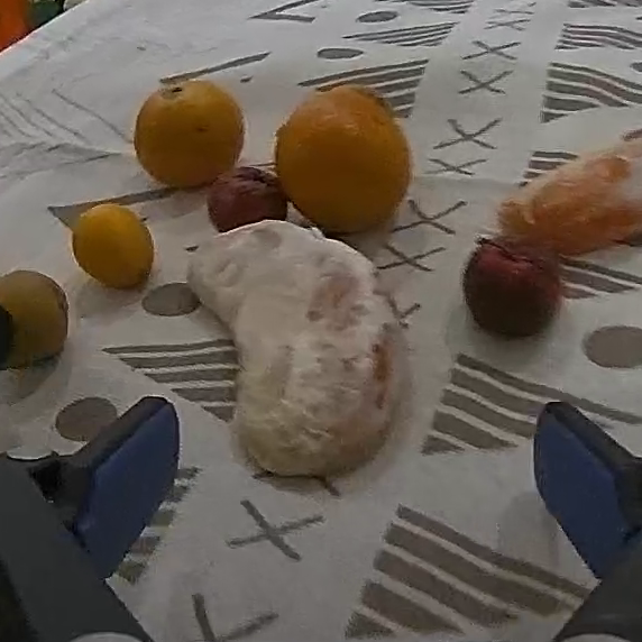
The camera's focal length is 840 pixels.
If the dark red fruit located at x=513, y=280 were spun around to face directly toward the small orange fruit located at x=190, y=128, which side of the picture would it be facing, right or left? Answer in JSON.
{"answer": "left"}
In a coordinate system for this image where y increases upward, would the dark red fruit located at x=513, y=280 get a lower y value than the small orange fruit located at x=190, y=128? Answer in JSON.
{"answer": "yes"}
Someone behind the camera has a finger on the dark red fruit located at x=513, y=280. Should I tell them to slide it left or right to reach the small orange fruit located at x=190, y=128? Answer in JSON.
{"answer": "left"}
